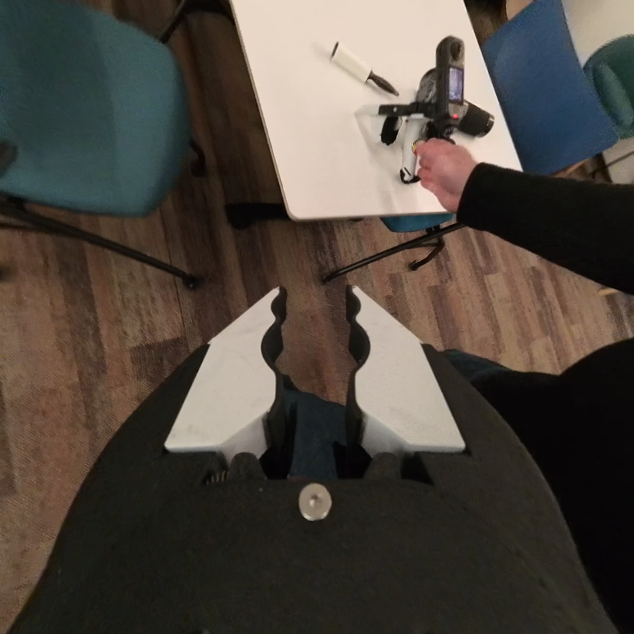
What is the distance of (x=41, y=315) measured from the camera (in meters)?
0.842

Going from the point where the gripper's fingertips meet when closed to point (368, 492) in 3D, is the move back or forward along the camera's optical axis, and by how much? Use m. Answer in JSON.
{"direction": "back", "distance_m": 0.101}

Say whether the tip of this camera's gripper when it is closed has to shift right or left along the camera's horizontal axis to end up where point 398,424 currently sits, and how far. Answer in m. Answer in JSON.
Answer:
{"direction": "right", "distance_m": 0.020}

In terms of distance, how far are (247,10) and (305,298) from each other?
2.860 feet

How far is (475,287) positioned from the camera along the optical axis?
5.505 feet

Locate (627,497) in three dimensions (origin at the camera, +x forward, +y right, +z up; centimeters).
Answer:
(12.3, 14.3, -8.3)

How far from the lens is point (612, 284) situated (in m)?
0.328

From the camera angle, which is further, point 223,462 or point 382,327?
point 382,327

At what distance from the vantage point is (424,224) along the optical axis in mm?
932

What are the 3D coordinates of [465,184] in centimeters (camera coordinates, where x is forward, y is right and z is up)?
(41.2, 23.1, 20.5)

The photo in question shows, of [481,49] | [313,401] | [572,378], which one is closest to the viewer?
[572,378]

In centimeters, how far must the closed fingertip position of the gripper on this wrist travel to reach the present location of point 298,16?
68.9

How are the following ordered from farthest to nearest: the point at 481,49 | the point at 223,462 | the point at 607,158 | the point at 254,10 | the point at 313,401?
1. the point at 607,158
2. the point at 481,49
3. the point at 254,10
4. the point at 313,401
5. the point at 223,462

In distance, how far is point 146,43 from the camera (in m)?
0.642

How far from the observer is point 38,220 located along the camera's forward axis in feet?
1.869

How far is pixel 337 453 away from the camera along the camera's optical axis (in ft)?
1.059

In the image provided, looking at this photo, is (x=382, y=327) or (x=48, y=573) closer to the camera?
(x=48, y=573)

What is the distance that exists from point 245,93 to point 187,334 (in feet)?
3.888

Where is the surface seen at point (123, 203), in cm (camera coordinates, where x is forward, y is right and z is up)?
(56.5, -41.2, 24.0)

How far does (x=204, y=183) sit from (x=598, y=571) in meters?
1.355

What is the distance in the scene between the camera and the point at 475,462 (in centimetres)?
5.9

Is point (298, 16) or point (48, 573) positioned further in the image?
point (298, 16)

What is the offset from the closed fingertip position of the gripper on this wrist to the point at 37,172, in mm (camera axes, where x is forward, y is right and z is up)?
(361, -538, 264)

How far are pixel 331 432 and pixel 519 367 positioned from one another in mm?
1878

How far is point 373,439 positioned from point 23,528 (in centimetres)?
121.6

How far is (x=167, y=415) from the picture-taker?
0.226 ft

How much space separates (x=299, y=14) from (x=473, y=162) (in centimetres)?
46.4
